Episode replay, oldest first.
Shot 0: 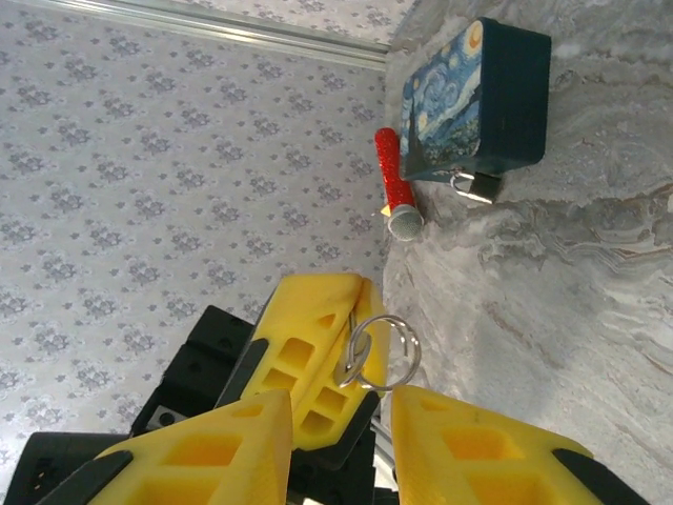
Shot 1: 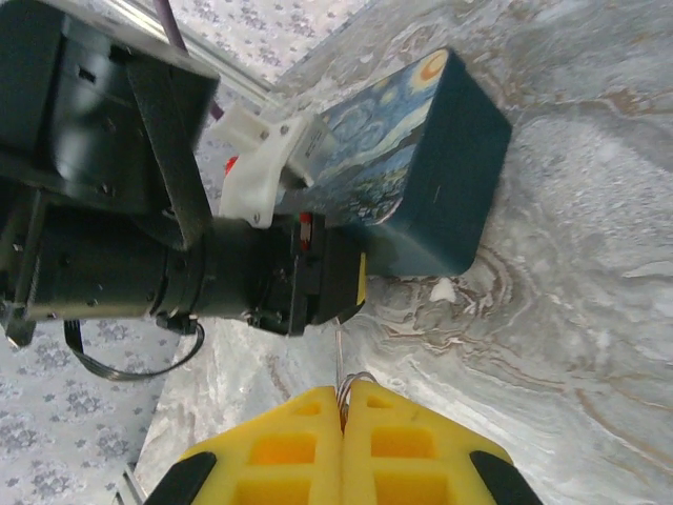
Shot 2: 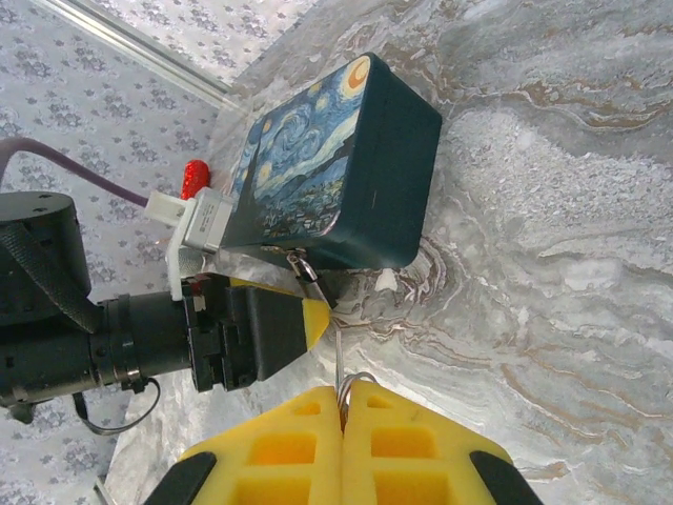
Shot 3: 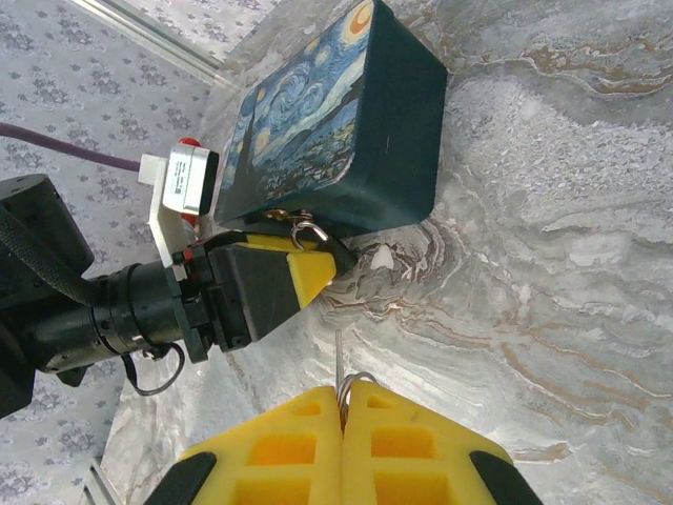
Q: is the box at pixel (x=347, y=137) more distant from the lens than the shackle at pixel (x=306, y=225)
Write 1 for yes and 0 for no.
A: 0
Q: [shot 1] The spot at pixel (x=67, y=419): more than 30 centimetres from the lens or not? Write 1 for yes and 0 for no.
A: 1
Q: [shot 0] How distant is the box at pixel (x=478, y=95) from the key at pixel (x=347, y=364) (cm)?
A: The real-world distance between the key at pixel (x=347, y=364) and the box at pixel (x=478, y=95) is approximately 31.4 centimetres.
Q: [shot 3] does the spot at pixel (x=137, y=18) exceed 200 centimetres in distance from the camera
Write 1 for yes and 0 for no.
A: 0
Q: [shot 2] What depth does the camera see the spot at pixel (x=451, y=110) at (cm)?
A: The camera's distance to the spot at pixel (x=451, y=110) comes out to 30.0 centimetres.
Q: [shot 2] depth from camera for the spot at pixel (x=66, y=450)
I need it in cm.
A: From the lens, the spot at pixel (x=66, y=450) is about 62.5 centimetres away.
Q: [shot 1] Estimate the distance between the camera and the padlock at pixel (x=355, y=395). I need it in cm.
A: The depth of the padlock at pixel (x=355, y=395) is 8.5 centimetres.
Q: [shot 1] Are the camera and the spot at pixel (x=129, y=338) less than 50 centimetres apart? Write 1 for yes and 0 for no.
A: 0
